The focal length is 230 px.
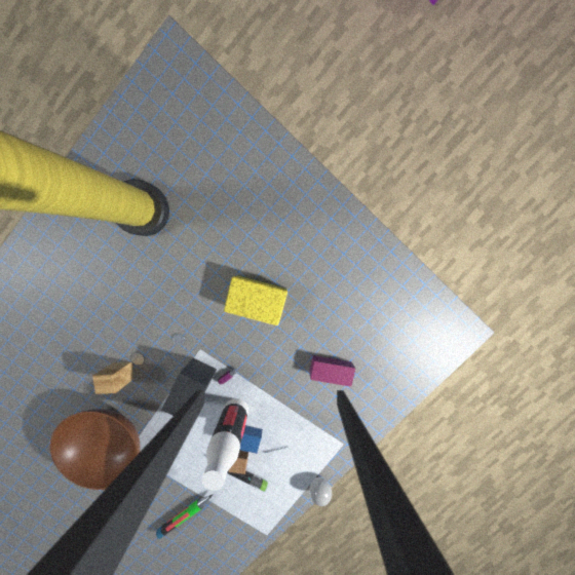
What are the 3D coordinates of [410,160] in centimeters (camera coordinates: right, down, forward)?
(51.8, -53.6, 98.2)

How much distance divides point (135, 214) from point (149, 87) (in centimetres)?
21.9

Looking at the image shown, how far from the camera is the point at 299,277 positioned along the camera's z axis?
419 mm

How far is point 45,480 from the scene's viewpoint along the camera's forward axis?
1.555ft

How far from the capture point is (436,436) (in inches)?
45.69

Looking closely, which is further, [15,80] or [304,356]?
[15,80]

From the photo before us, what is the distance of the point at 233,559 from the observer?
0.502m

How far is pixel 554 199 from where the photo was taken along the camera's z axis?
3.301 feet

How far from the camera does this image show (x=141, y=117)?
0.382 meters

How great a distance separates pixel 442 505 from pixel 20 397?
5.870ft

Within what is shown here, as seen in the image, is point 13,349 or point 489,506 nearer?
point 13,349

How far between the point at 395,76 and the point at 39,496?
165.9 cm

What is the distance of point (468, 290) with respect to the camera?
1.059 metres

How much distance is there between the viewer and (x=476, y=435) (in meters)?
1.160

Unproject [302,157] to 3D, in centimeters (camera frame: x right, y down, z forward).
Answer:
(2.5, -21.9, 39.1)

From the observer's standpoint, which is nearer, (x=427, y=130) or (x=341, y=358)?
(x=341, y=358)

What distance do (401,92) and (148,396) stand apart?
1.339m
